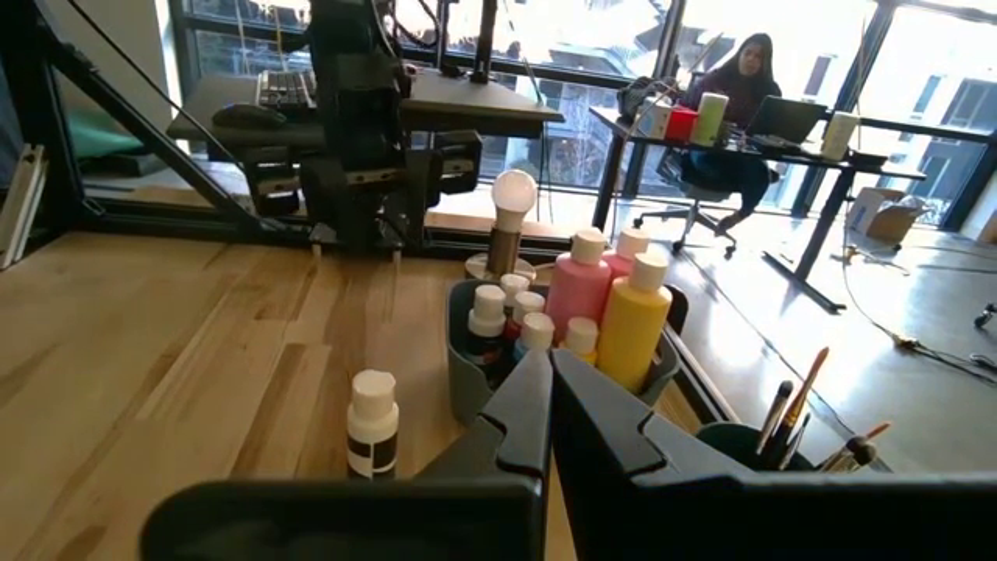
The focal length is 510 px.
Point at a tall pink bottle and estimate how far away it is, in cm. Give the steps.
Pixel: (580, 282)
Opposite edges: (552, 279), (606, 291)
Span in pixels = sqrt((606 - 552)**2 + (291 - 279)**2) = 55 px
Real span ~ 4.7 cm
Depth = focal length * real span / span in pixels = 510 * 4.7 / 55 = 43.6 cm
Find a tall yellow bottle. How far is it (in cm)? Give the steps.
Pixel: (639, 304)
Opposite edges: (605, 311), (662, 328)
Span in pixels = sqrt((662 - 605)**2 + (328 - 311)**2) = 59 px
Real span ~ 4.8 cm
Depth = focal length * real span / span in pixels = 510 * 4.8 / 59 = 41.5 cm
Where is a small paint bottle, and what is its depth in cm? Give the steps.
Pixel: (371, 412)
Opposite edges: (348, 424), (398, 424)
Span in pixels = 398 - 348 = 50 px
Real span ~ 3.2 cm
Depth = focal length * real span / span in pixels = 510 * 3.2 / 50 = 32.6 cm
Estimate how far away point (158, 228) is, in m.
0.663
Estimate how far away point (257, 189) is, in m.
0.375
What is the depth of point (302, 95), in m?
1.131
